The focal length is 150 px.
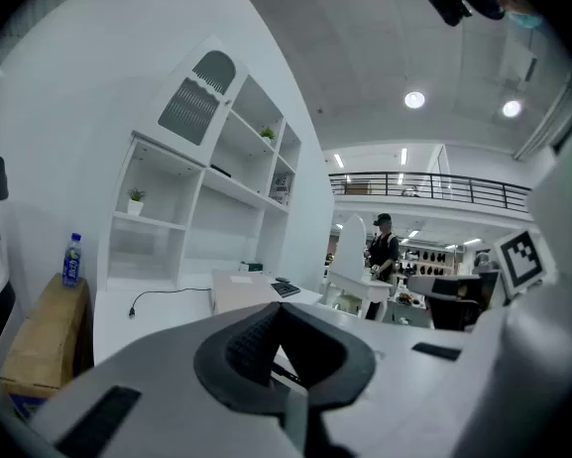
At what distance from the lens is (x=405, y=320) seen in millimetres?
2129

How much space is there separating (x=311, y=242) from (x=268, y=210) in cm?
107.2

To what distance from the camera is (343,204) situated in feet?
14.922

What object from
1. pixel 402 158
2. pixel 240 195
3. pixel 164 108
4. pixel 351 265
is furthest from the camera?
pixel 402 158

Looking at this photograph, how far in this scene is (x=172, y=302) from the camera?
39.4 centimetres

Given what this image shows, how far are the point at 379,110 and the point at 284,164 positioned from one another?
209.05 inches

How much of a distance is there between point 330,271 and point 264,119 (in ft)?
7.241

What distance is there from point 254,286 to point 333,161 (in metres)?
5.883

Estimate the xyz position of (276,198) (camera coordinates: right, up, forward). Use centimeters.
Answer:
(-7.6, 23.3, 113.3)

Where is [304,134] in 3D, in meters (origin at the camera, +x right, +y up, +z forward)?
(0.240, 1.166, 1.659)

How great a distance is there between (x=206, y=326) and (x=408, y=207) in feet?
15.901

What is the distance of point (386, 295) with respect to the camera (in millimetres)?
1592

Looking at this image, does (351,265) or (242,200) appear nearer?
(242,200)

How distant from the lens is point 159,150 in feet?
1.209

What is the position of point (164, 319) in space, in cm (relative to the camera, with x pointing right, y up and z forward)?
(-32.9, -25.0, 29.7)

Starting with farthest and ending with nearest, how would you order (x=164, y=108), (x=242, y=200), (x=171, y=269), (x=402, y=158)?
(x=402, y=158)
(x=242, y=200)
(x=171, y=269)
(x=164, y=108)

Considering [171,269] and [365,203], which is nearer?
[171,269]

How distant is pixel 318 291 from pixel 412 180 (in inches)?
167.85

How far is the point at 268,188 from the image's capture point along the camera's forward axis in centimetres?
88.2

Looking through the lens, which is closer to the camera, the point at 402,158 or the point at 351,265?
the point at 351,265

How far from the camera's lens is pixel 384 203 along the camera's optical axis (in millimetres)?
3852

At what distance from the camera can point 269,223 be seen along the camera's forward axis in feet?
3.895

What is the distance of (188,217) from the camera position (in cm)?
49.8
